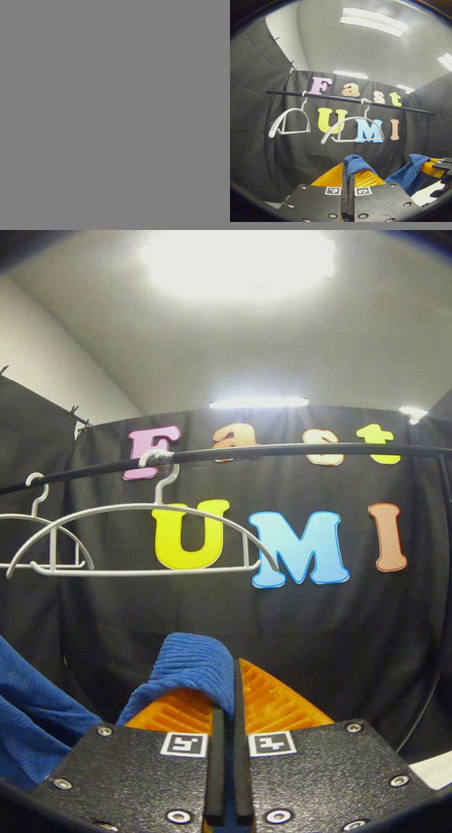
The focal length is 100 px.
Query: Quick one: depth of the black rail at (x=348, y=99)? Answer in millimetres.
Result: 413 mm
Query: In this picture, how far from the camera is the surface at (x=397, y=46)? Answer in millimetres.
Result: 1334 mm
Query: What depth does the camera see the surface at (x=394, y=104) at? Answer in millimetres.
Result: 1109 mm
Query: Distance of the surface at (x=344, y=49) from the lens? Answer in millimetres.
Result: 1877 mm
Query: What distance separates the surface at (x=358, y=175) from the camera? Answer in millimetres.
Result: 87 mm
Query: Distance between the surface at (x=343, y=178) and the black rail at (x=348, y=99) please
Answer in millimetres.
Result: 360 mm
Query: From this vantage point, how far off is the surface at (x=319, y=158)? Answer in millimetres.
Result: 812 mm
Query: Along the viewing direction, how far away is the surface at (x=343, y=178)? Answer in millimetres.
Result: 81 mm
